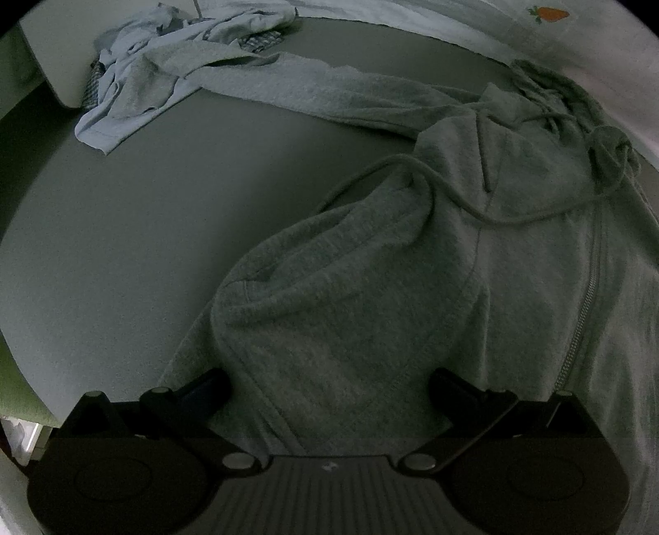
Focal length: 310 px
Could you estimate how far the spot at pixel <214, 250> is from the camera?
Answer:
18.7 cm.
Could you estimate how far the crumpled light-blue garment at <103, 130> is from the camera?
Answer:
25.2 cm.
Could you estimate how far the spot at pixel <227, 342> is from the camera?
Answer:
13.2 cm.
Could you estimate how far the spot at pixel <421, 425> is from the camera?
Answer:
12.9 cm.
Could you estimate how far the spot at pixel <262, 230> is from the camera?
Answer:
19.3 cm.
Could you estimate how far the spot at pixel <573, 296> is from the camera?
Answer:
16.1 cm.
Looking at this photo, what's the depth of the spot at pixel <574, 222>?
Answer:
18.9 cm.
